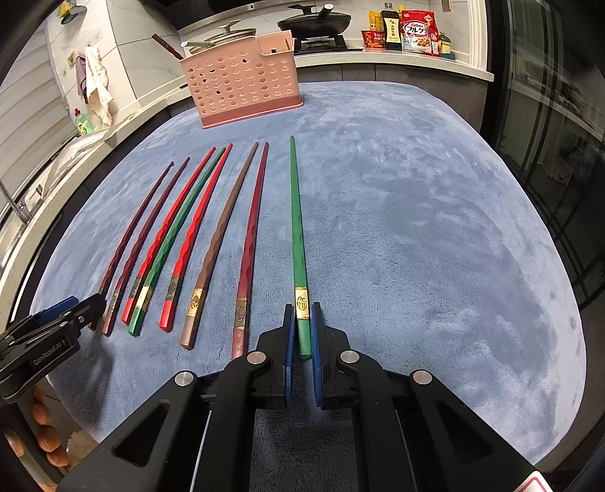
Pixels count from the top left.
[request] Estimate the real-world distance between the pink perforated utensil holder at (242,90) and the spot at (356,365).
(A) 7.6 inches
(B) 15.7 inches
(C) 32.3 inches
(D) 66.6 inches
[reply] (B)
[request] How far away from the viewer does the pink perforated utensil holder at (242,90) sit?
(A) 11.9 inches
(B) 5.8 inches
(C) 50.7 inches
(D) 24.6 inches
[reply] (A)
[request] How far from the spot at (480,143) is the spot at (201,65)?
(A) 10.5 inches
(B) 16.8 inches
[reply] (B)
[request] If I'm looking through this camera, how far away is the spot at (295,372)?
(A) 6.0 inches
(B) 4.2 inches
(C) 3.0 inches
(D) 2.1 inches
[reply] (B)
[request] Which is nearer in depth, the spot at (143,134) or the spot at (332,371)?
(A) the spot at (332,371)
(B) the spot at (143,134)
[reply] (A)
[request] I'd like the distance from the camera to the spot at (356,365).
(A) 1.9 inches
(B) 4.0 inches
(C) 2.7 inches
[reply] (C)
